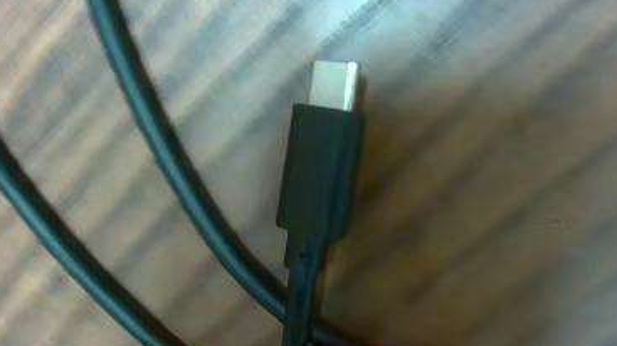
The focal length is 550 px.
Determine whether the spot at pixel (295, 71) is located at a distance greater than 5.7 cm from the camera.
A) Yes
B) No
A
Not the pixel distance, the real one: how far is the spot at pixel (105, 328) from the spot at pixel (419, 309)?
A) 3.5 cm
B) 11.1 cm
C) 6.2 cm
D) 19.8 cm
C
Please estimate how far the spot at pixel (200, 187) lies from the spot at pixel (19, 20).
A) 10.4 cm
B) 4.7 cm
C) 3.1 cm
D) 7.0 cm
B
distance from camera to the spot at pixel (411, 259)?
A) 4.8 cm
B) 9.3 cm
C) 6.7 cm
B
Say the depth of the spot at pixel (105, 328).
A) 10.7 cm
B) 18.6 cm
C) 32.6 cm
A
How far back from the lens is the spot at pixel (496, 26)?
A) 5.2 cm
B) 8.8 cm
B
